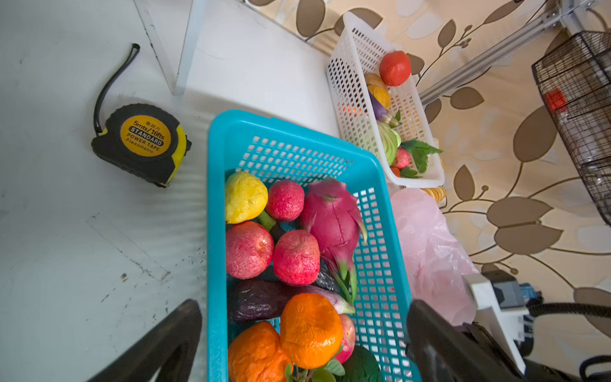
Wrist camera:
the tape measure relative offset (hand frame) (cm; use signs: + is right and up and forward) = -15.8, 3.3, 15.0
